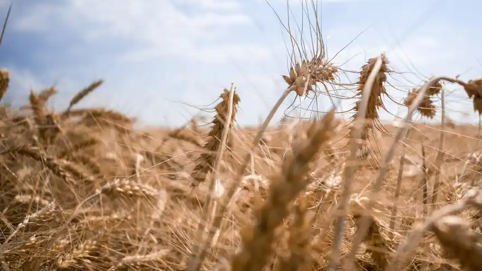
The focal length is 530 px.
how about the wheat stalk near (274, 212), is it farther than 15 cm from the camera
yes
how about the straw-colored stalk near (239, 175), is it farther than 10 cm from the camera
yes
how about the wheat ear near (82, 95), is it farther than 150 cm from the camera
no
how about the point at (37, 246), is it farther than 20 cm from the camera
yes
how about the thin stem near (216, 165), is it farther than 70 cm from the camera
no
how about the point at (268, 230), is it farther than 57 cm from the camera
no
